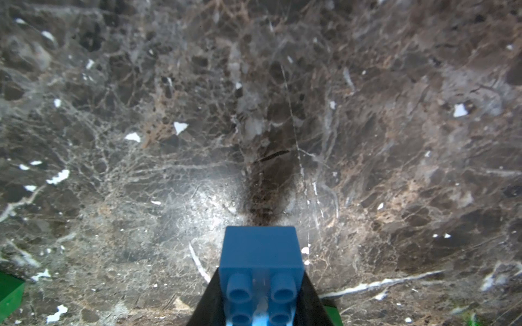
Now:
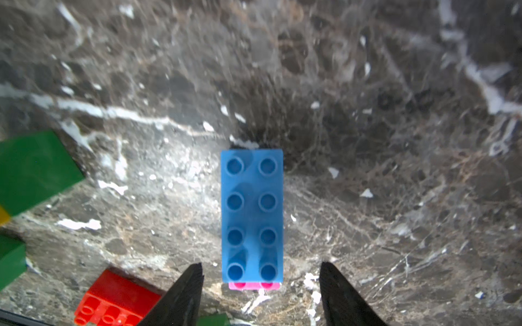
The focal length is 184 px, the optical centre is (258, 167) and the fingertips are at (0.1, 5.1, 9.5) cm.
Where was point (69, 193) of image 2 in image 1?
[30, 297]
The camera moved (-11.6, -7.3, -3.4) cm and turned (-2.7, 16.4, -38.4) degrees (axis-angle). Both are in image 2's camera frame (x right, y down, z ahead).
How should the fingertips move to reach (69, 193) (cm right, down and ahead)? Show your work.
In image 1: (30, 297)
Lens distortion: small
With the camera's turn undone = (30, 297) rotated by (2.7, -16.4, 38.4) degrees = (-250, 62)
Disparity in x = -250 - 69 = -319 px
Pixels from centre = -250 - 258 = -508 px
Depth = (focal length * move right - pixels from centre * move ahead) / disparity = (184 * (-11.6) - (-508) * (-3.4)) / (-319) = (-2134.4 - 1727.2) / (-319) = -3861.6 / (-319) = 12.1 cm
Right of the camera = (x - centre x) * depth / focal length = (69 - 258) * 12.1 / 184 = -12.4 cm
Down from the camera = (y - centre y) * depth / focal length = (193 - 167) * 12.1 / 184 = 1.7 cm
Offset = (right, down, depth) - fingertips = (-12.4, 1.7, 12.1) - (0.1, 5.1, 9.5) = (-12.5, -3.4, 2.6) cm
Would the fingertips close on that exact spot? no
